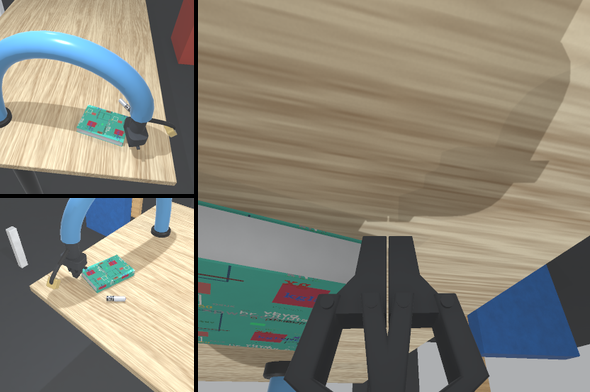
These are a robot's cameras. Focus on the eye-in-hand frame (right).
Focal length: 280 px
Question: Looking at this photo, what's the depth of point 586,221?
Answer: The depth is 14 centimeters.

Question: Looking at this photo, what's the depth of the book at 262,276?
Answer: The depth is 12 centimeters.

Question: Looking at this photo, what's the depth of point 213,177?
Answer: The depth is 11 centimeters.

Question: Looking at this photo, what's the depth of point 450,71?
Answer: The depth is 8 centimeters.

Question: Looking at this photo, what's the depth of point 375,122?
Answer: The depth is 9 centimeters.

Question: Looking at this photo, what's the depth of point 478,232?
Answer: The depth is 14 centimeters.

